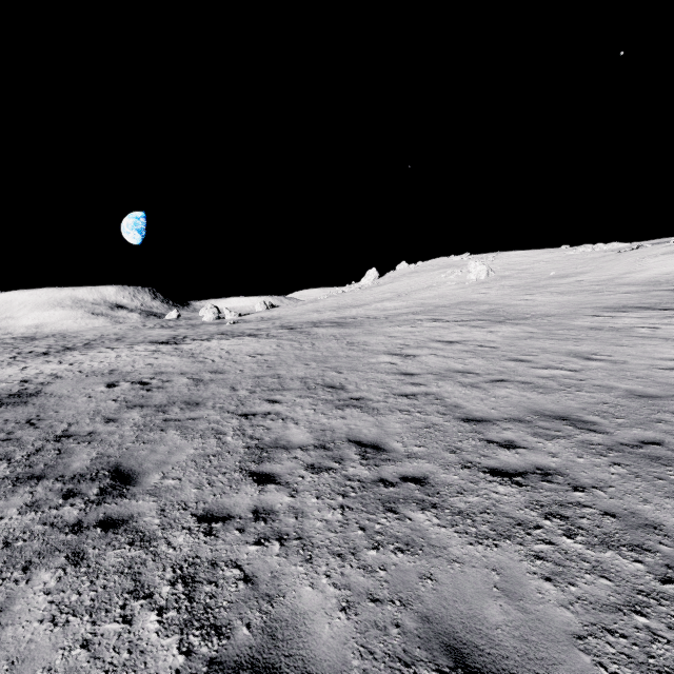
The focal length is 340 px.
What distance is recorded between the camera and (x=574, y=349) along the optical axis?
12398 mm

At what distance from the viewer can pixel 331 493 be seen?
4734mm

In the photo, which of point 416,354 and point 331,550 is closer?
point 331,550

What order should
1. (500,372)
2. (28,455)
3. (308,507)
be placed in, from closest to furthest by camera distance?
(308,507)
(28,455)
(500,372)

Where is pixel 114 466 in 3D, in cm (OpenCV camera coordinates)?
(-399, 231, 604)

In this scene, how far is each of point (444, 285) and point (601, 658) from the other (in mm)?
43862

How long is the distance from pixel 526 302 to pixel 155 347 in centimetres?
2767

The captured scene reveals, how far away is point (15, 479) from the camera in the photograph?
5773 millimetres

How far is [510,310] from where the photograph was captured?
23422 millimetres

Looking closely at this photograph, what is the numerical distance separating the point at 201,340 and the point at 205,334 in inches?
256

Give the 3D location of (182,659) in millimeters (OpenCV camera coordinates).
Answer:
(-1185, 2479, 2588)

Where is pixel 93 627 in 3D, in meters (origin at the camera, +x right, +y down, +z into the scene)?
(-2.11, 2.51, 2.91)

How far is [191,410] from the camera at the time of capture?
9109mm

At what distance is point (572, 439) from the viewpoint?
19.3 feet

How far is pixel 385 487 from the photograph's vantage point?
4.81 metres

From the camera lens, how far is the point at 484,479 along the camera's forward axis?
4824mm

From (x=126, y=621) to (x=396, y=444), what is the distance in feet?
14.3

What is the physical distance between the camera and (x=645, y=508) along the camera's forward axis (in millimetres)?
3990

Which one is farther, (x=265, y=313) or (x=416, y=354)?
(x=265, y=313)

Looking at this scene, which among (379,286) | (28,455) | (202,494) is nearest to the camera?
(202,494)

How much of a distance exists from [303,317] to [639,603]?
129ft

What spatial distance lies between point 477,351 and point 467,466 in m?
9.05

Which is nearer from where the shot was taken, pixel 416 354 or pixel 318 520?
pixel 318 520
